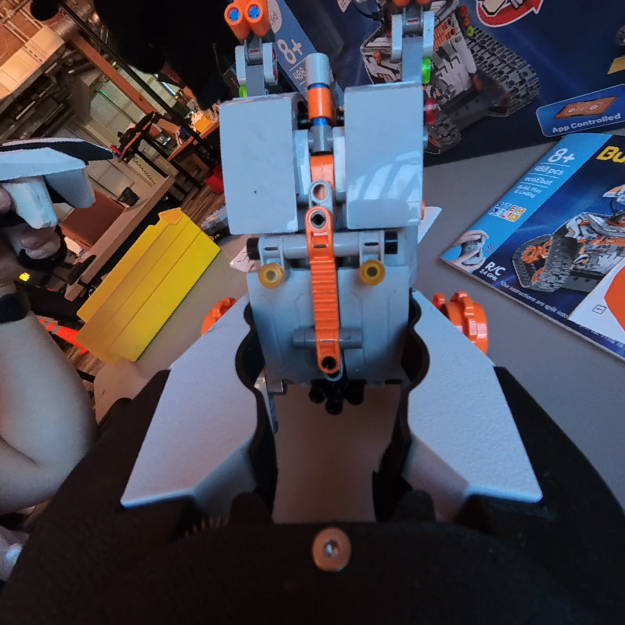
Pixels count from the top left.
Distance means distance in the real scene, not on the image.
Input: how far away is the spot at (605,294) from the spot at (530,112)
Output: 155 mm
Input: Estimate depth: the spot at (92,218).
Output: 2668 mm
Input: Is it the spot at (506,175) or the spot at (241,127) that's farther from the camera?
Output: the spot at (506,175)
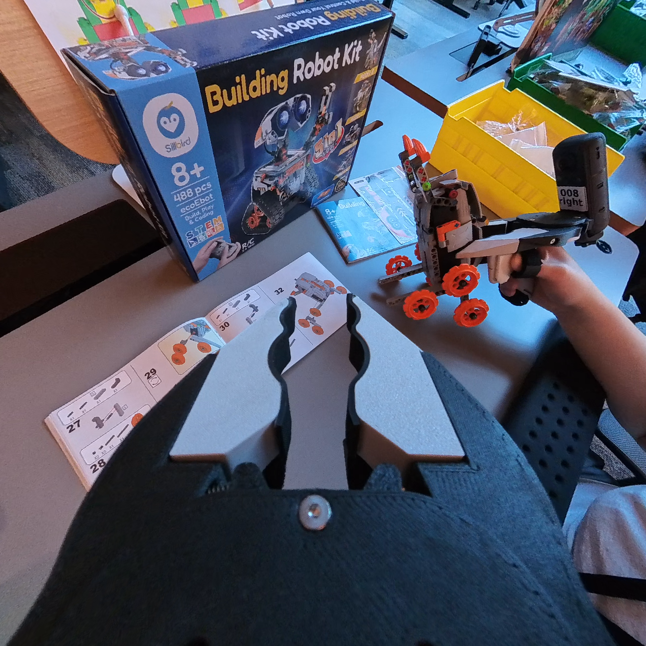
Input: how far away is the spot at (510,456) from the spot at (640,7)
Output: 1953 mm
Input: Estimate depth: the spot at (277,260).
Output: 409 mm
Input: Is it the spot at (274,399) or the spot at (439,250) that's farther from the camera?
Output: the spot at (439,250)
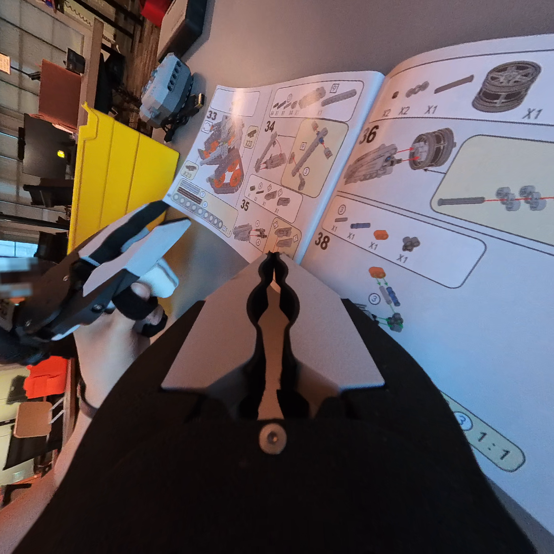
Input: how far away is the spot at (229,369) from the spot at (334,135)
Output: 129 mm
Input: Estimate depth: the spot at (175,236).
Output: 201 mm
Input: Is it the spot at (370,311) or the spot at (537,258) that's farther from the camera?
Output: the spot at (370,311)
